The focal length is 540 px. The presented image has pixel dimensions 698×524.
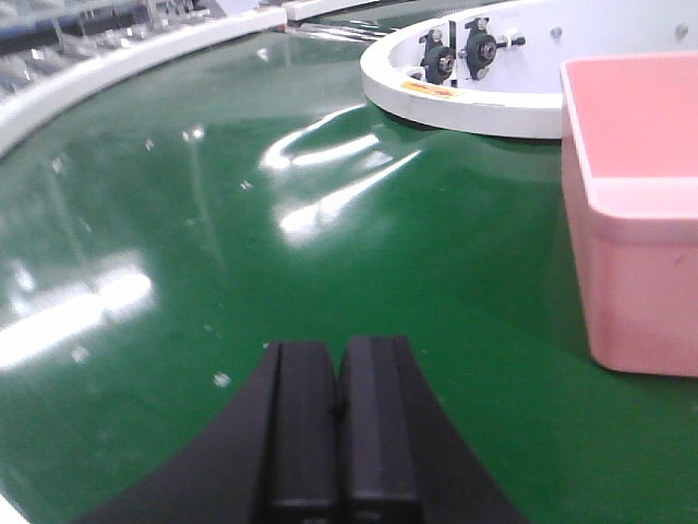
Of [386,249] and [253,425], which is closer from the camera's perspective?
[253,425]

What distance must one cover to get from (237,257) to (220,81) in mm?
616

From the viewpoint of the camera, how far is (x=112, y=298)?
1.359 ft

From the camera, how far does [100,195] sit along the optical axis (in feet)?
1.947

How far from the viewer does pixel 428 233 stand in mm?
432

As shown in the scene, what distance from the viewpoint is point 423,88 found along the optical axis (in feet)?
2.045

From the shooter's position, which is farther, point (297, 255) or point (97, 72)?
point (97, 72)

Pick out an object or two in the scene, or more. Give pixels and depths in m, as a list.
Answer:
- pink bin [638, 217]: 0.233 m
- green belt [219, 283]: 0.413 m

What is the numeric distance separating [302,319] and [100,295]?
17.0cm

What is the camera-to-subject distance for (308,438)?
90 mm

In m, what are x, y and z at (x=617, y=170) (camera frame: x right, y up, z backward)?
(0.227, 0.053, -0.446)

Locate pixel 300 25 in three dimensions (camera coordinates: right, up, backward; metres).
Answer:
(-0.097, 0.520, -1.341)

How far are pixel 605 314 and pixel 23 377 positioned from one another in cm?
34.8

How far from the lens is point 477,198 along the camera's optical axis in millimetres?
466

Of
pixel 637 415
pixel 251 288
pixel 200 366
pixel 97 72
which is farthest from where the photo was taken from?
pixel 97 72

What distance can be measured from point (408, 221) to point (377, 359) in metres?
0.352

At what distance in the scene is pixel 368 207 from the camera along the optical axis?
0.483m

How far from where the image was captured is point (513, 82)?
1062 millimetres
